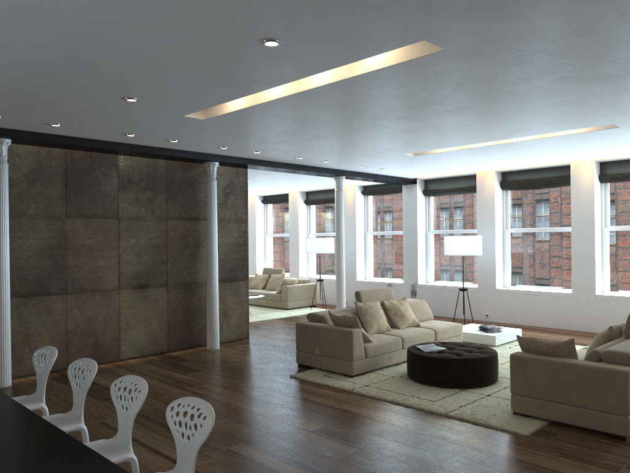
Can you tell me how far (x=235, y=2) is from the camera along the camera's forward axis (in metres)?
3.03

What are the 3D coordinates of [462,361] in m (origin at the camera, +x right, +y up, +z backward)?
(1.62, -1.37, -5.99)

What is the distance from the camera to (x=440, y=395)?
5.75 metres

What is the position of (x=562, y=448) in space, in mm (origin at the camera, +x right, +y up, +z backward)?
(1963, -1680, -4326)

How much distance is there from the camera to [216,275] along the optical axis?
8.45 meters

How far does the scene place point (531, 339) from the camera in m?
5.08

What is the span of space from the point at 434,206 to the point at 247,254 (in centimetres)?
493

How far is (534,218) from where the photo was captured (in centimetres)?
1060

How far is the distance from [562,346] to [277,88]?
138 inches

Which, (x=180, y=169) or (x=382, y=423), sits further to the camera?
(x=180, y=169)

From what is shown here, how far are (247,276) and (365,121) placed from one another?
13.4ft

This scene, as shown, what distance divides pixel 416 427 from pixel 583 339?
5369 millimetres

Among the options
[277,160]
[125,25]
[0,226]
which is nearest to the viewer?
[125,25]

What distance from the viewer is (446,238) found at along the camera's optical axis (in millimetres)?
10175

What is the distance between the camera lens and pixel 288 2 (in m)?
3.04

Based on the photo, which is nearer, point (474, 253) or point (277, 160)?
point (277, 160)

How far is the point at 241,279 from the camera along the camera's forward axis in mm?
9170

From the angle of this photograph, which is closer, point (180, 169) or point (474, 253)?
point (180, 169)

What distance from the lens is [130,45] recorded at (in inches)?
145

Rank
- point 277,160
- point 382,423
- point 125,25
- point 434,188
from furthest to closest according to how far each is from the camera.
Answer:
point 434,188 > point 277,160 > point 382,423 > point 125,25

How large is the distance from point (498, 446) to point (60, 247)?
225 inches

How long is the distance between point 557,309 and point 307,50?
803 centimetres

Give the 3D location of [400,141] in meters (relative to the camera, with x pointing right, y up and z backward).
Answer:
(1.15, 1.29, -7.39)
